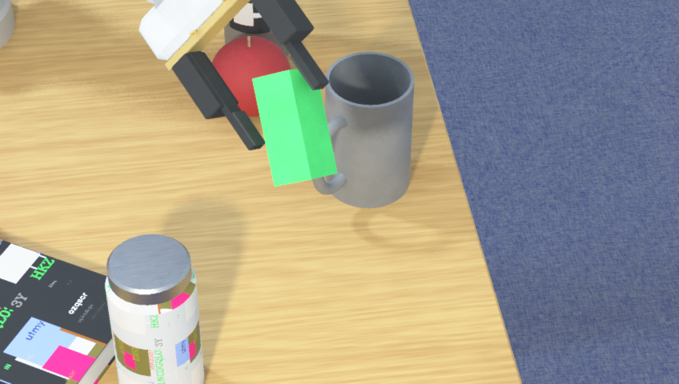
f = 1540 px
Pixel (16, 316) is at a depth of 1.1 metres.
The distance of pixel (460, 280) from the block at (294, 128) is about 0.3 metres.
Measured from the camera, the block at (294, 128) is 0.9 metres away.
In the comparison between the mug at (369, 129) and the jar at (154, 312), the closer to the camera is the jar.
